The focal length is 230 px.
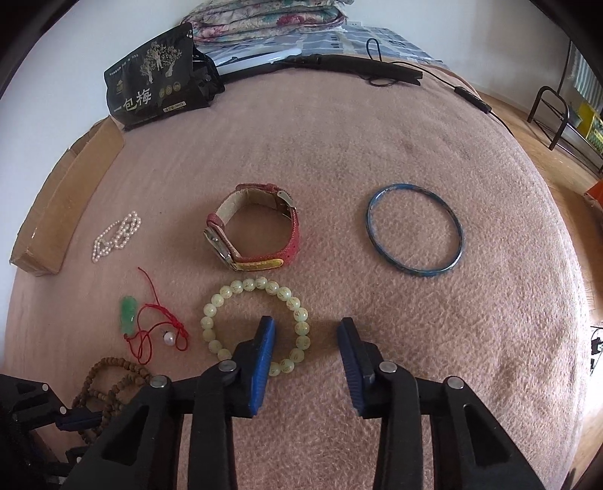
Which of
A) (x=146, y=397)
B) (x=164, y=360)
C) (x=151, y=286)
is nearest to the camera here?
(x=146, y=397)

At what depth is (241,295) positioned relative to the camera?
5.20 inches

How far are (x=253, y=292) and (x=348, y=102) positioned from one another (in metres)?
0.235

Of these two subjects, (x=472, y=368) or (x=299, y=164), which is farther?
(x=299, y=164)

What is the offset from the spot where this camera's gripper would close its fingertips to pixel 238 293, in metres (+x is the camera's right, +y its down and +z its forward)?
(-0.039, -0.018, 0.002)

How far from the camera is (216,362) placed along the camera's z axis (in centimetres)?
11.6

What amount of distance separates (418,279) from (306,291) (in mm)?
66

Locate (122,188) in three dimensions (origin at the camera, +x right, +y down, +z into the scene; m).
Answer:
(-0.216, -0.088, 0.204)

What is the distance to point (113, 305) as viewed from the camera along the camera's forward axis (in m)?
0.138

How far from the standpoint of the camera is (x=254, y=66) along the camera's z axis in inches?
11.16

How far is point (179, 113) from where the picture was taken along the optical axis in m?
0.272

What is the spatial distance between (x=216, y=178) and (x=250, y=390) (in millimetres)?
169

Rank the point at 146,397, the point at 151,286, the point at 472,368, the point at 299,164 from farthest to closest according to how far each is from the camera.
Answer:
the point at 299,164 > the point at 151,286 > the point at 472,368 > the point at 146,397

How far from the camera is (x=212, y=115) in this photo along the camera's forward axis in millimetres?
244

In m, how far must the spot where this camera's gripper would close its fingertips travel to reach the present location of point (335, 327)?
0.019

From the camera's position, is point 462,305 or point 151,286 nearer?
point 462,305

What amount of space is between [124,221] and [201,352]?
0.149 m

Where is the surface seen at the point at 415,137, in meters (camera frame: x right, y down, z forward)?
(0.107, -0.119, 0.180)

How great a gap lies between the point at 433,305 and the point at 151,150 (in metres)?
0.342

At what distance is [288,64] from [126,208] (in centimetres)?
35.1

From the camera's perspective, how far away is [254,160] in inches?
7.18

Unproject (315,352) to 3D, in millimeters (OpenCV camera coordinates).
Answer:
(6, 47, 114)

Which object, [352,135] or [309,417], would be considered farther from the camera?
[352,135]

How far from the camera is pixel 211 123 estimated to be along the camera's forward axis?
23.2 cm

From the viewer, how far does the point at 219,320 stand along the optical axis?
0.126 meters

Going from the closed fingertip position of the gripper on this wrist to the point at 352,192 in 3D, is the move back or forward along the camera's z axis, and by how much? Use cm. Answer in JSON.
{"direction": "forward", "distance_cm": 2.5}

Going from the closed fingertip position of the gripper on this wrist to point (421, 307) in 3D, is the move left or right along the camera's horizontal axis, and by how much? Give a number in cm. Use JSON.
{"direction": "right", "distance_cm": 6.5}
